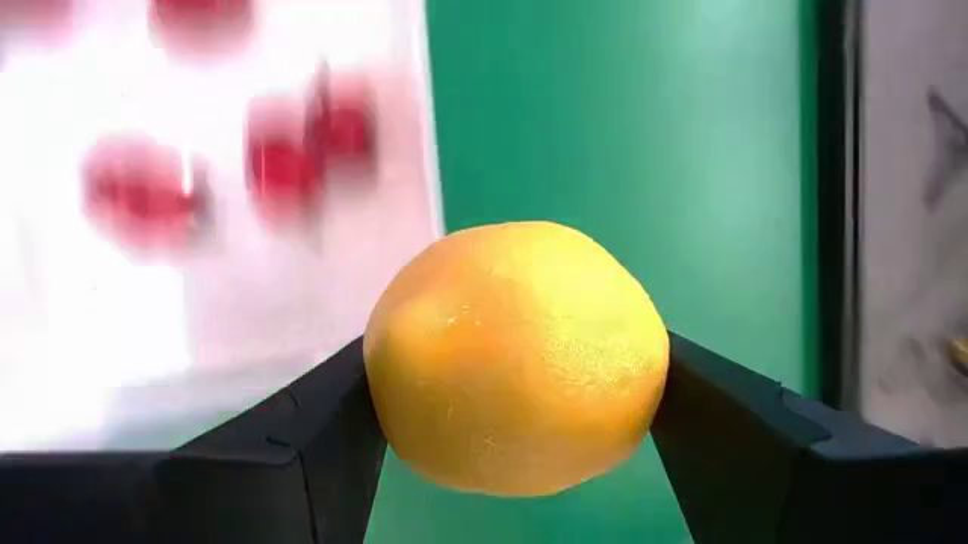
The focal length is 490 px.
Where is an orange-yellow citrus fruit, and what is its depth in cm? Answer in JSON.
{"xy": [516, 345], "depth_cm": 7.8}
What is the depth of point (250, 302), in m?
0.202
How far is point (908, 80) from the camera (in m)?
0.337
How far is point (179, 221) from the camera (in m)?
0.190
